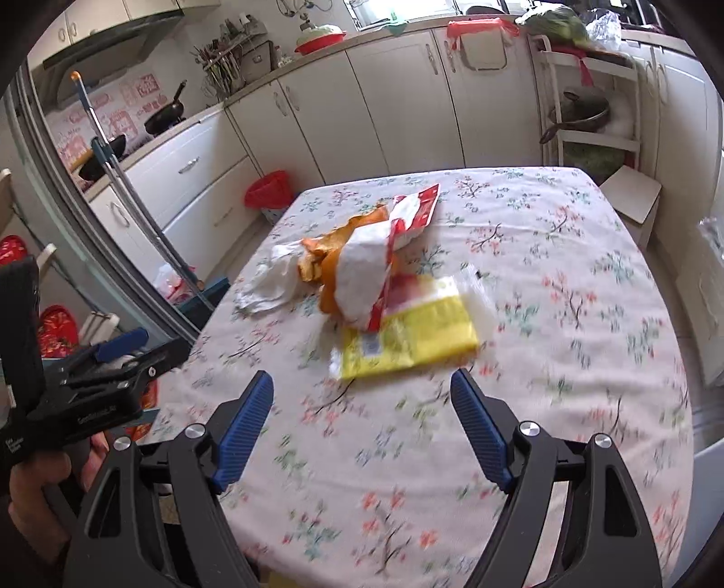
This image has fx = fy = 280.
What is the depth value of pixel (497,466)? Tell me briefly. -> Around 6.4 cm.
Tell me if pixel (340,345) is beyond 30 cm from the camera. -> No
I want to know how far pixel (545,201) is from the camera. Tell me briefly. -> 26.8 cm.
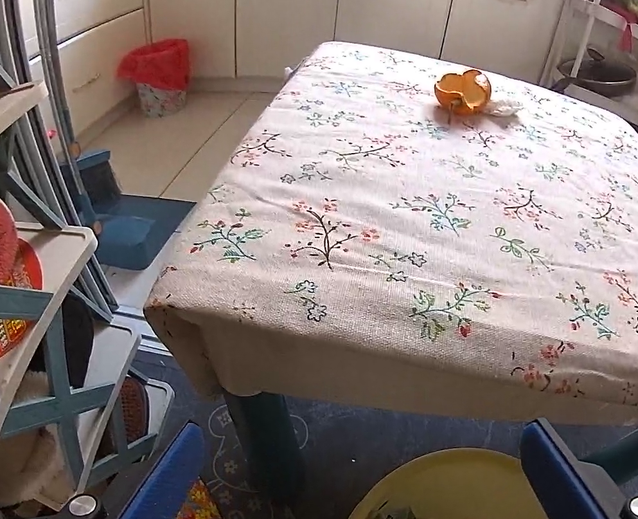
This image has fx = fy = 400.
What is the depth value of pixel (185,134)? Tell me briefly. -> Around 120.8 cm.
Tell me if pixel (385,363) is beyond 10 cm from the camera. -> Yes
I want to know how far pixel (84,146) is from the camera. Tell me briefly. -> 115.1 cm.
